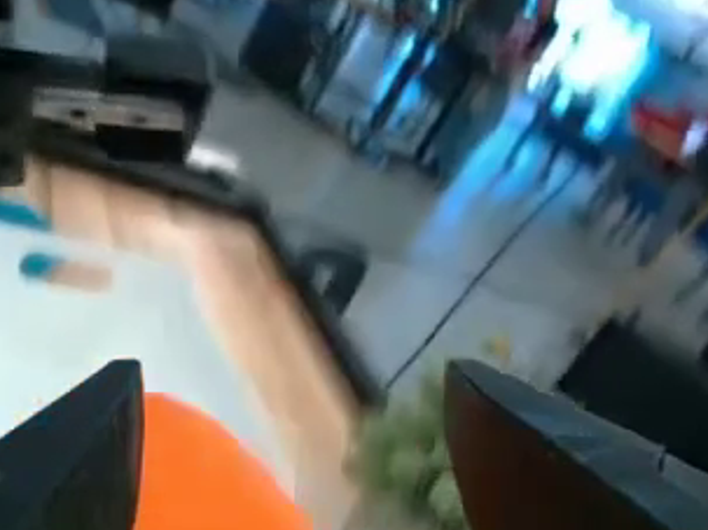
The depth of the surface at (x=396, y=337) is 9.9 feet.
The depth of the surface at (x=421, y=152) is 17.1 feet.
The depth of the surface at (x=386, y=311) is 10.4 feet.
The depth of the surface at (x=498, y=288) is 14.1 feet.
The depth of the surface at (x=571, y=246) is 17.3 feet.
